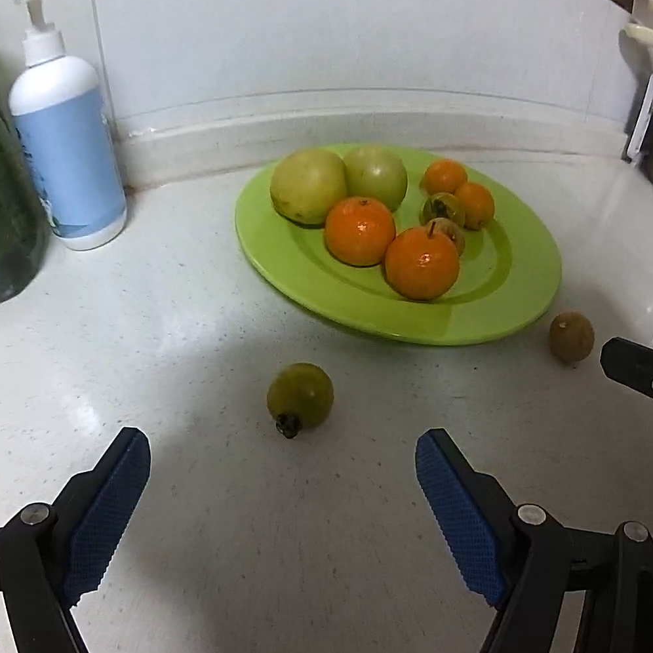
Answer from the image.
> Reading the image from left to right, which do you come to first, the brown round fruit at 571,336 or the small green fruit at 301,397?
The small green fruit
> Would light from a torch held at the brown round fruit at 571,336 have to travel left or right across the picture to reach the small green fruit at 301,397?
Left
